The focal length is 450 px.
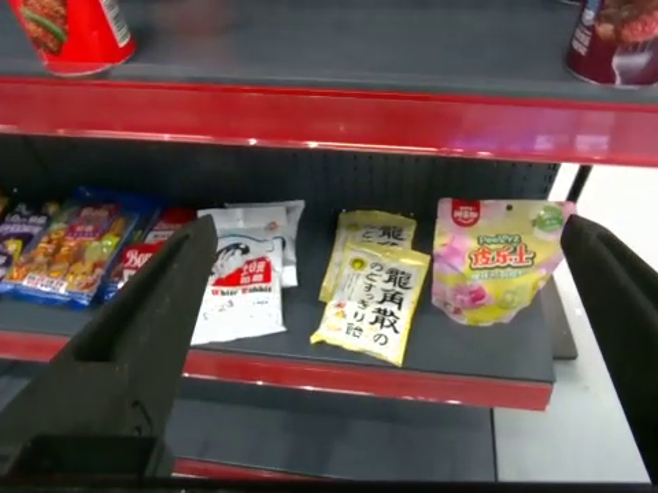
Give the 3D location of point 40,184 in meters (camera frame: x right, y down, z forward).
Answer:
(-0.545, -0.118, 0.891)

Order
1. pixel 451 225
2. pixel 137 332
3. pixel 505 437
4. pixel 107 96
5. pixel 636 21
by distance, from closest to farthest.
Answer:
pixel 137 332
pixel 636 21
pixel 107 96
pixel 451 225
pixel 505 437

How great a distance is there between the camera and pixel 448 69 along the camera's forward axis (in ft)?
1.002

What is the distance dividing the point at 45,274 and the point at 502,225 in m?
0.687

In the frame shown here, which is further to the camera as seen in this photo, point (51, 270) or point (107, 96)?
point (51, 270)

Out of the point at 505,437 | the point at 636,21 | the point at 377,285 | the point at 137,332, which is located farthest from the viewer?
the point at 505,437

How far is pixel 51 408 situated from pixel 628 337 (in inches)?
4.19

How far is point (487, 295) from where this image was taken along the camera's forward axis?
23.84 inches

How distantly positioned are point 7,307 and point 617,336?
2.799ft

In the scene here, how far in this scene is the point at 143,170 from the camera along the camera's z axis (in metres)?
0.824

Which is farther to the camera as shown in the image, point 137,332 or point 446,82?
point 446,82

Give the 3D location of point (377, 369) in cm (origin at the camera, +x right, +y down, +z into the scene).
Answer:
(7.0, 17.0, 61.9)

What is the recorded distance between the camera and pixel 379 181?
2.514 ft

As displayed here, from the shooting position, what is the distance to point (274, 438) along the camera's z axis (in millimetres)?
966

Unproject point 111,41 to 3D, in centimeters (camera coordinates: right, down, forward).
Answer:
(-15.1, -14.4, 32.6)

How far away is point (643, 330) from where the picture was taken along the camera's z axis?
0.085m

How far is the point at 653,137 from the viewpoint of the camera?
11.04 inches

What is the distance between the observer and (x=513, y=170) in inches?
28.01

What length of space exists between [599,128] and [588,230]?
0.715 feet

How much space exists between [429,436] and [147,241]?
686 millimetres

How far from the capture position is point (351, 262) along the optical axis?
27.76 inches

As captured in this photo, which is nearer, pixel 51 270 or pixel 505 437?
pixel 51 270
